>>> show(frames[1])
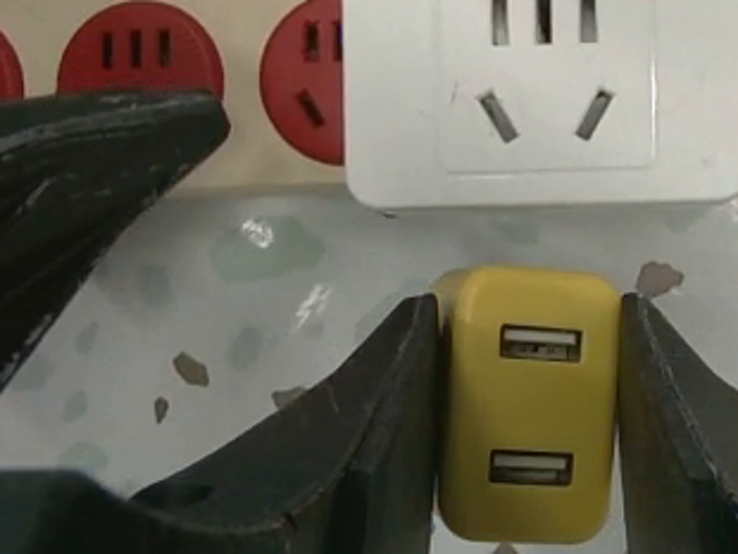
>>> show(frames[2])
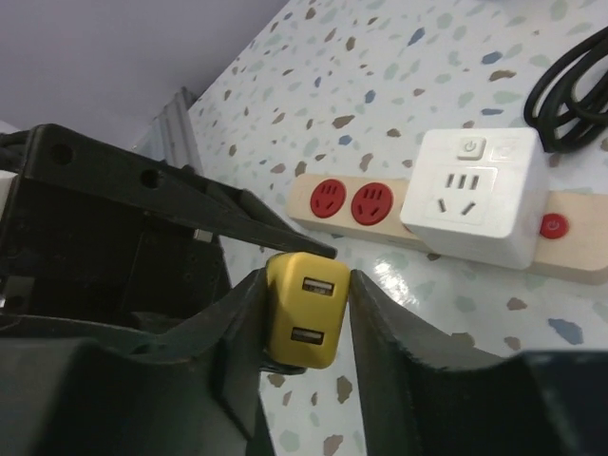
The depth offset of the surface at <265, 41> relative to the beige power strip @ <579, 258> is 341 mm.
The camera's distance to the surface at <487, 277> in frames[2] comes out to 253 mm.
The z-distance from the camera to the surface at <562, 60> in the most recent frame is 221 mm.
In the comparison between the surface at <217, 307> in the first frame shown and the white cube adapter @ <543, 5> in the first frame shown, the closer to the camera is the white cube adapter @ <543, 5> in the first frame shown.
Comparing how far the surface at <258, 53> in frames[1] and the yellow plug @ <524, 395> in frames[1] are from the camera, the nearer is the yellow plug @ <524, 395> in frames[1].
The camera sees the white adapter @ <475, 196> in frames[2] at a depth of 185 mm.
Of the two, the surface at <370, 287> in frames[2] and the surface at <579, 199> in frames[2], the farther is the surface at <579, 199> in frames[2].
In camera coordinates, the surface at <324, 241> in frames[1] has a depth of 231 mm.
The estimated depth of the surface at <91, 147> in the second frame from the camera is 144 mm.
